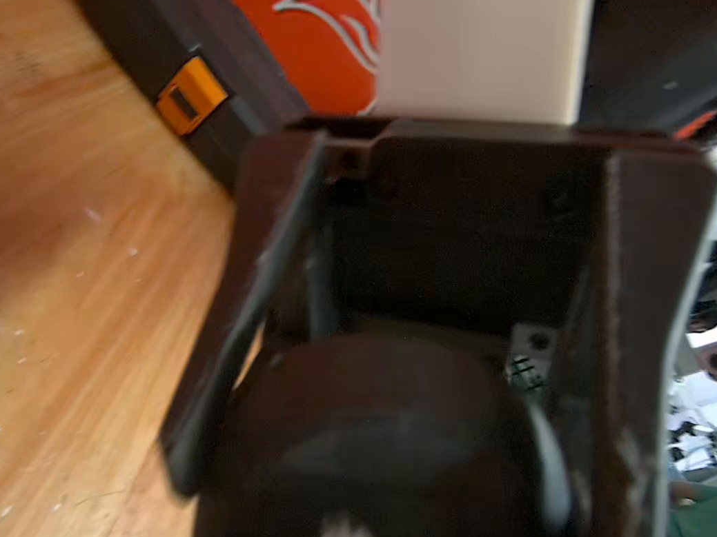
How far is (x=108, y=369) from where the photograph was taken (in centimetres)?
25.7

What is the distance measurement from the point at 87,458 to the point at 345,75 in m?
0.520

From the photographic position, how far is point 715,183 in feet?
0.303

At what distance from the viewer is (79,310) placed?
0.259 meters

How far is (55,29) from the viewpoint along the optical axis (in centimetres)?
34.5

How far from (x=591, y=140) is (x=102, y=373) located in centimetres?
26.0

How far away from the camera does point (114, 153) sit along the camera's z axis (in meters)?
0.339

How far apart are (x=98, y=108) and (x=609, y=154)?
14.23 inches

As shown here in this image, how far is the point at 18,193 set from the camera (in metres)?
0.261

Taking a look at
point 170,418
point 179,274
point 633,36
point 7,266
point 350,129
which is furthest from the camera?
point 179,274

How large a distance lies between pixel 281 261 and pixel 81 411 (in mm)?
207

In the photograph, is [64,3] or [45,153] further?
[64,3]

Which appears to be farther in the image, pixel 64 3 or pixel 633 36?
pixel 64 3

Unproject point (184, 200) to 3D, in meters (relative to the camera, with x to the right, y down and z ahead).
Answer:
(-0.148, -0.053, 0.384)

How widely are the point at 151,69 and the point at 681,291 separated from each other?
0.411m

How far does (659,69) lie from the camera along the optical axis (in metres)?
0.164

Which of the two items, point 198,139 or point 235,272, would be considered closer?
point 235,272

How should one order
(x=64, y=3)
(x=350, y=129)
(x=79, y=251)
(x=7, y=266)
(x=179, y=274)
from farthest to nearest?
(x=64, y=3)
(x=179, y=274)
(x=79, y=251)
(x=7, y=266)
(x=350, y=129)

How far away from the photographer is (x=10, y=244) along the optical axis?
0.794 feet

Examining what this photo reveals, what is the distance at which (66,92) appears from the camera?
0.327 meters

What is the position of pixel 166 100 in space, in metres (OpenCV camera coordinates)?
(-0.165, -0.133, 0.393)

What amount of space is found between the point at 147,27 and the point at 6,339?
261mm

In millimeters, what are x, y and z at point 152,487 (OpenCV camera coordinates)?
(-120, 119, 248)
